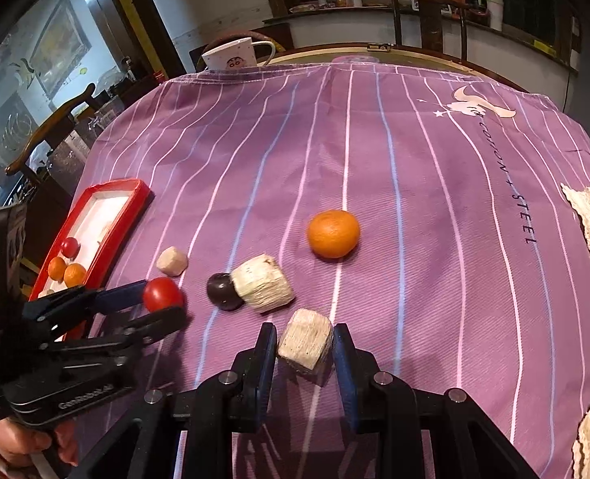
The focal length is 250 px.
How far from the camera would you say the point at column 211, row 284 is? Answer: approximately 157 millimeters
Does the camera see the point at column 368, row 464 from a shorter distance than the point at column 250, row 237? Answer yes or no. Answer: yes
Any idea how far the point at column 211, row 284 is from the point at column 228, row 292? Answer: approximately 14 millimeters
